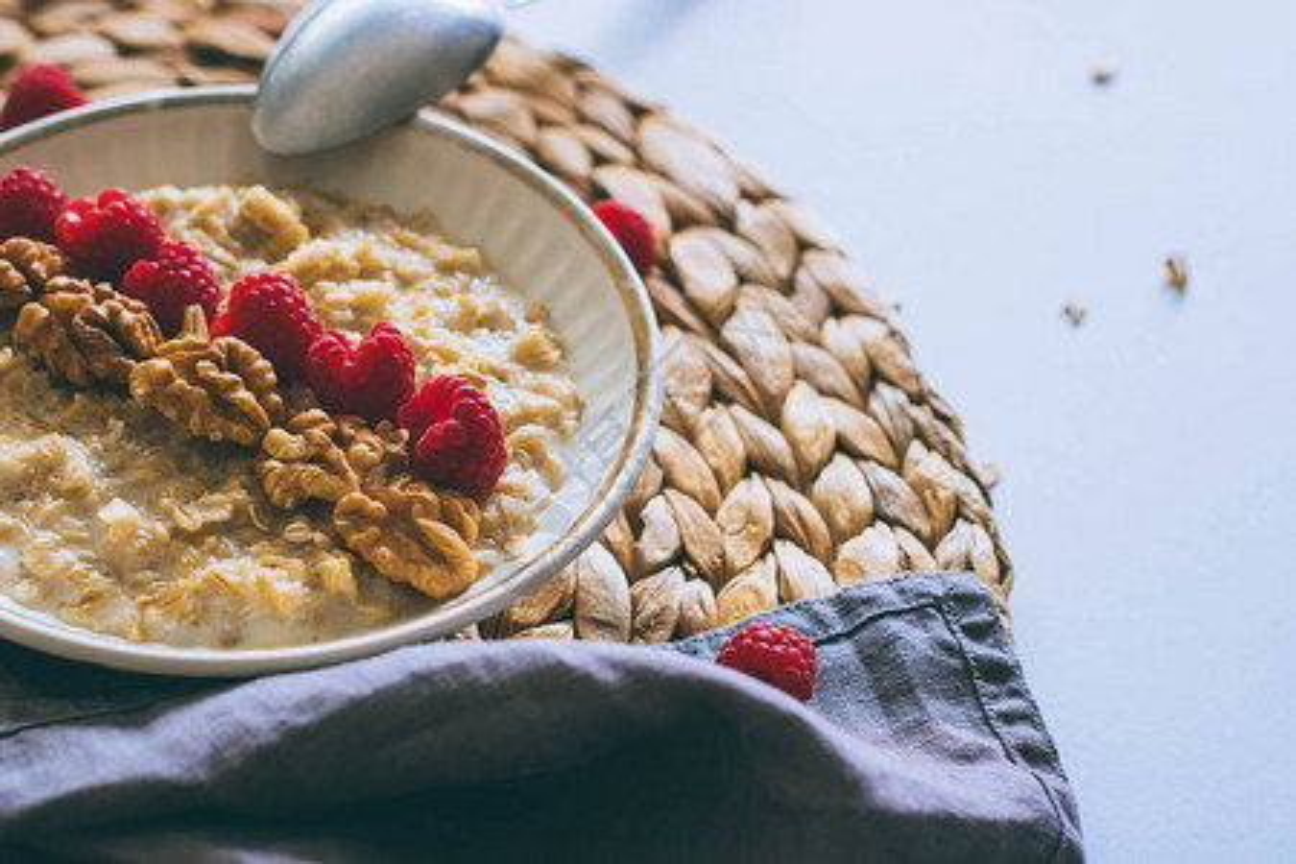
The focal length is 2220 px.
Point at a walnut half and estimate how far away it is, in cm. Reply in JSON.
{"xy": [211, 387], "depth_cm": 40.7}
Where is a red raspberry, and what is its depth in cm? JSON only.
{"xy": [453, 436], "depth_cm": 40.4}
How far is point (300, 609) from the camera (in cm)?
39.3
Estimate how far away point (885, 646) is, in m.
0.423
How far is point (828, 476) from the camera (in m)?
0.462
